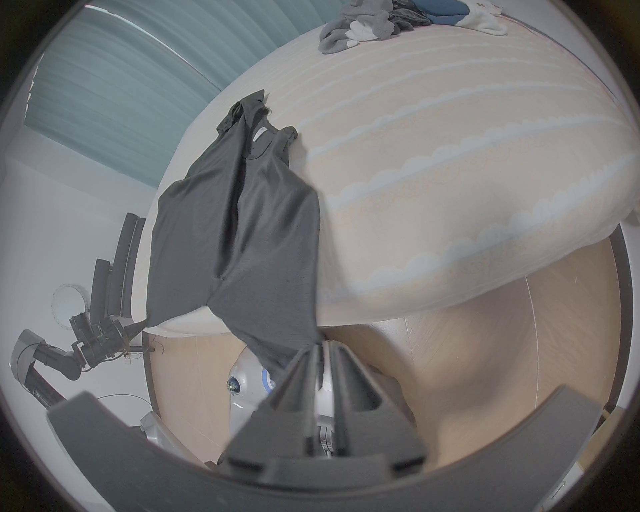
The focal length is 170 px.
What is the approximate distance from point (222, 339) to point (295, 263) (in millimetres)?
910

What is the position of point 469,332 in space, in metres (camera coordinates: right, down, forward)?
(0.413, 0.211, 0.357)

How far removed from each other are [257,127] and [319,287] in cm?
30.4

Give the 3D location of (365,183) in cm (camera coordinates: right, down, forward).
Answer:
(3.9, -6.2, 14.0)

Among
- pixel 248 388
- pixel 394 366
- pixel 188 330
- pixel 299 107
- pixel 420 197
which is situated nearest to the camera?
pixel 420 197

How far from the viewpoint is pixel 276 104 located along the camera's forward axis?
0.869 ft

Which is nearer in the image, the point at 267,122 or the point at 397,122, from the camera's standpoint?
the point at 397,122

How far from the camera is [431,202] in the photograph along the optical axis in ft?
0.365

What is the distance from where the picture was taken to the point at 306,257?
5.42 inches

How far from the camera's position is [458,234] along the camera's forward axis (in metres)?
0.102

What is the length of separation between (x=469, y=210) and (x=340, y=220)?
0.102 meters

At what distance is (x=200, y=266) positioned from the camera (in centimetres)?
22.4

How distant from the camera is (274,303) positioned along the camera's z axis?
14.0 cm

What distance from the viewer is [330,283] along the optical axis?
138mm

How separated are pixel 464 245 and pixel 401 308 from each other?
7.4cm

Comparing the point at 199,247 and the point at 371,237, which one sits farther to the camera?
the point at 199,247

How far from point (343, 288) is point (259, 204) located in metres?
0.130

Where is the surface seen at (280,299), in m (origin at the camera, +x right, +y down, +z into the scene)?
(-0.033, 0.036, 0.138)

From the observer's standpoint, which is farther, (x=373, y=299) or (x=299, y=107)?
(x=299, y=107)

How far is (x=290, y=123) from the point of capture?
0.218 m

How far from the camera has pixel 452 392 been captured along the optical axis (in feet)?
1.076

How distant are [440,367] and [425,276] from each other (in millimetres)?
462

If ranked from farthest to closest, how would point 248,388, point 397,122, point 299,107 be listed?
point 248,388 > point 299,107 > point 397,122
